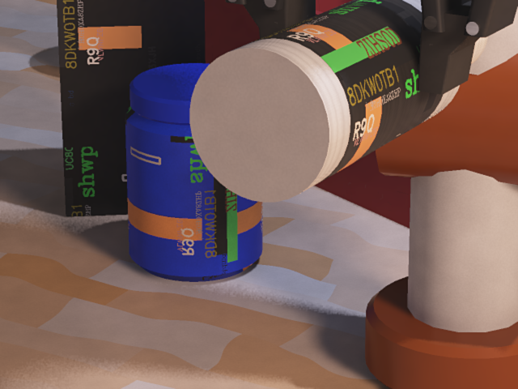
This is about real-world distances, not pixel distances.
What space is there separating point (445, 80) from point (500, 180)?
330mm

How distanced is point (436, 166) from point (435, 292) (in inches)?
2.81

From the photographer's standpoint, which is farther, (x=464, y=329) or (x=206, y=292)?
(x=206, y=292)

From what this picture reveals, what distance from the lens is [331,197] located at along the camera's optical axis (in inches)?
49.78

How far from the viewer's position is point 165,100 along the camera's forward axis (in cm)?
109.8

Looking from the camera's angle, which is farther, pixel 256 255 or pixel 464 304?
pixel 256 255

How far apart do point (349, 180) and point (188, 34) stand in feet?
0.49

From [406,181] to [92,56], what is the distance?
21.3cm

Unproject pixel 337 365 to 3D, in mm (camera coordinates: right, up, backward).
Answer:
(43, -93, -1035)

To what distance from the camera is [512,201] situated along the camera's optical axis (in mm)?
971

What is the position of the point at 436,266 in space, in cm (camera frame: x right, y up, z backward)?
(9.2, -3.7, -98.5)

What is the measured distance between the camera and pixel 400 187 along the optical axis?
121.2 centimetres

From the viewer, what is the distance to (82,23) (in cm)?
118.7

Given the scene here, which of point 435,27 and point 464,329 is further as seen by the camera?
point 464,329

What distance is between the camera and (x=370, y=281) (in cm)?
113.7

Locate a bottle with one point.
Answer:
[312,98]

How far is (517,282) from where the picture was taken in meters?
0.99

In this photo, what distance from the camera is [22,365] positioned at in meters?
1.04
